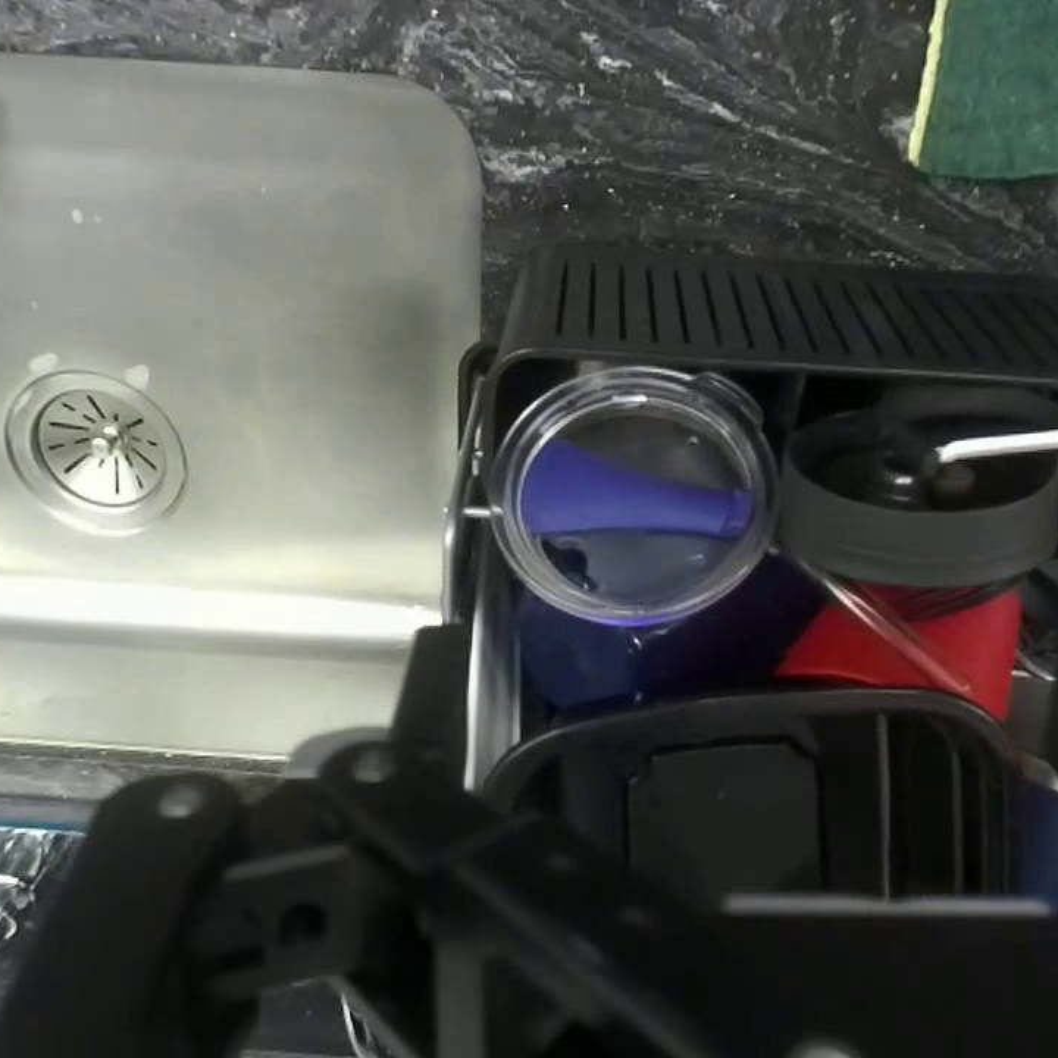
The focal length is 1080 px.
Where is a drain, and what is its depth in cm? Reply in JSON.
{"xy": [93, 445], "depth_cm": 70.0}
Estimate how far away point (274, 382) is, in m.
0.668
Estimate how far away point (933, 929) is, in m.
0.094
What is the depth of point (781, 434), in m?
0.337
